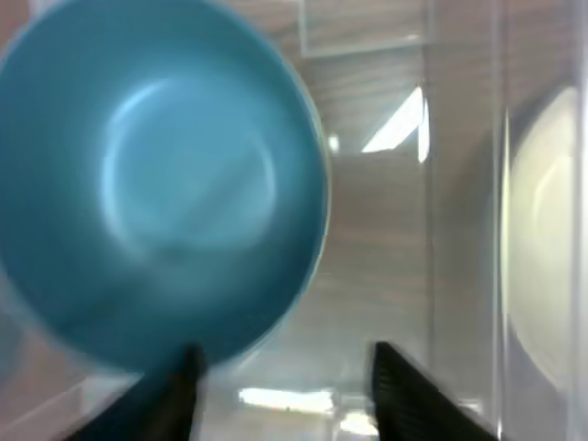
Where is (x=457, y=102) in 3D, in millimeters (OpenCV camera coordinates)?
(88, -64, 217)

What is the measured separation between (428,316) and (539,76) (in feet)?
0.466

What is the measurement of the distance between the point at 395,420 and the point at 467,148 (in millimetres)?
180

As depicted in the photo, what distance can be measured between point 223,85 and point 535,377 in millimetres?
239

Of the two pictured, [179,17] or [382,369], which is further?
[179,17]

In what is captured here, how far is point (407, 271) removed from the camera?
23.4cm

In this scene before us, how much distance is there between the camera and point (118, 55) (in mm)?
199

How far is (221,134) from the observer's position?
219 millimetres

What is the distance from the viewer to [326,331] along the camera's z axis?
0.248 metres

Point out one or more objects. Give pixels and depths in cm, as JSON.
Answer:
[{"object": "blue bowl", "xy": [148, 184], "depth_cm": 22.6}]

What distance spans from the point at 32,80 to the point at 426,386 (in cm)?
21.7

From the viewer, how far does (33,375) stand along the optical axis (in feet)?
0.964

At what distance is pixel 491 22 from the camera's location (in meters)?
0.209

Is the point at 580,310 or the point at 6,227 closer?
the point at 6,227

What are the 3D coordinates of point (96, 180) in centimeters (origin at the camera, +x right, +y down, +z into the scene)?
(-11.1, -2.2, 21.7)

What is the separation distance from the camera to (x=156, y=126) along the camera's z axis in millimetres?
221

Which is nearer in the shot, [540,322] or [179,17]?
[179,17]

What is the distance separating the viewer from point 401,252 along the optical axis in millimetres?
233
